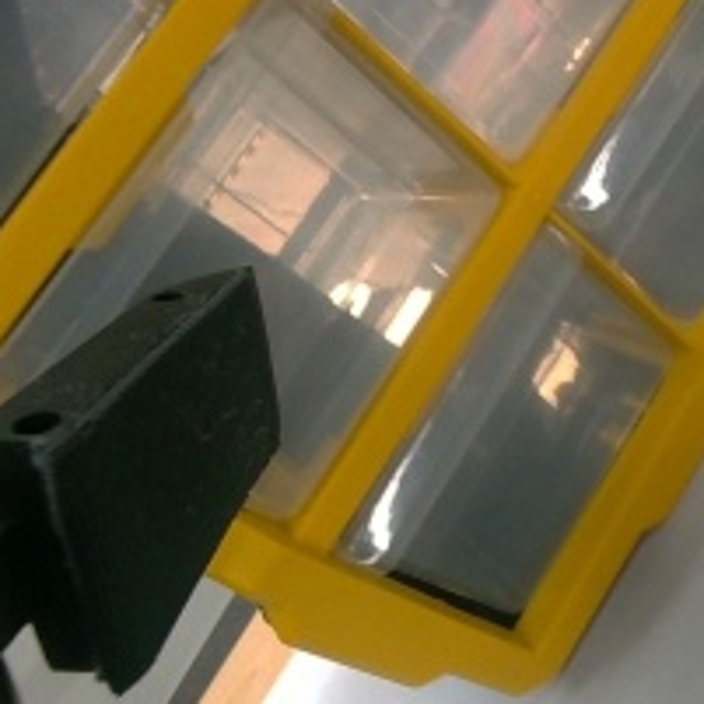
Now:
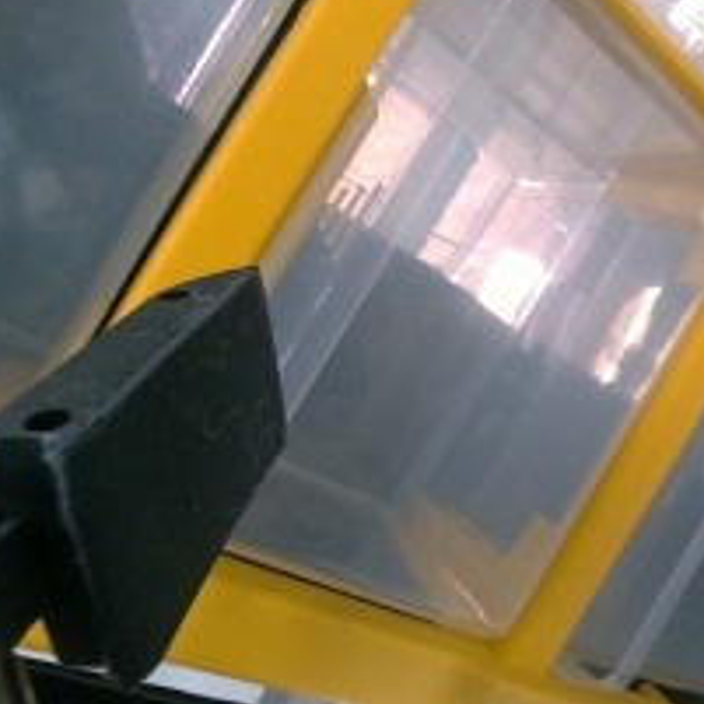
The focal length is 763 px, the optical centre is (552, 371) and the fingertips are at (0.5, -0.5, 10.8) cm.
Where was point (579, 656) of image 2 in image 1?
[357, 544]
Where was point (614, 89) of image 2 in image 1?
[392, 124]
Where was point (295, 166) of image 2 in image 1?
[127, 153]
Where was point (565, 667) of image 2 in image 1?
[344, 551]
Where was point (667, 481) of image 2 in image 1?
[426, 412]
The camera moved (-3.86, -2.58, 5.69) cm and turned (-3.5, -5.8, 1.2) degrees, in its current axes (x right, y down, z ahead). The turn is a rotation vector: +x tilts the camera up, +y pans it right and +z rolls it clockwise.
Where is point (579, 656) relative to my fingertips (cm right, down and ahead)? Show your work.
In image 1: (357, 544)
Lens distortion: small
Without the rotation = (357, 544) rotated by (3.5, 5.8, -1.2) degrees = (442, 496)
Parallax in y = 496 - 656 = -160 px
Pixels from centre = 496 - 371 = 125 px
Depth = (focal length × move down - pixels from centre × move ahead) / parallax = (763 × (-2.58) - 125 × 5.69) / (-160) = (-1968.54 - 711.25) / (-160) = -2679.79 / (-160) = 16.7 cm
Right of the camera = (x - centre x) × depth / focal length = (579 - 552) × 16.7 / 763 = 0.6 cm
Down from the camera = (y - centre y) × depth / focal length = (656 - 371) × 16.7 / 763 = 6.2 cm
Offset = (right, down, depth) - fingertips = (0.6, 6.2, 16.7) - (0.5, -0.5, 10.8) = (0.1, 6.7, 5.9) cm
Between the fingers? no
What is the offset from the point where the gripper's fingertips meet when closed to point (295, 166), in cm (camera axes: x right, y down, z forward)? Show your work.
In image 1: (127, 153)
Lens distortion: too large to triangulate
Depth ≈ 11.4 cm
Right of the camera = (x - centre x) × depth / focal length = (295 - 552) × 11.4 / 763 = -3.8 cm
Down from the camera = (y - centre y) × depth / focal length = (166 - 371) × 11.4 / 763 = -3.1 cm
Offset = (right, down, depth) - fingertips = (-3.8, -3.1, 11.4) - (0.5, -0.5, 10.8) = (-4.3, -2.6, 0.6) cm
Between the fingers? no
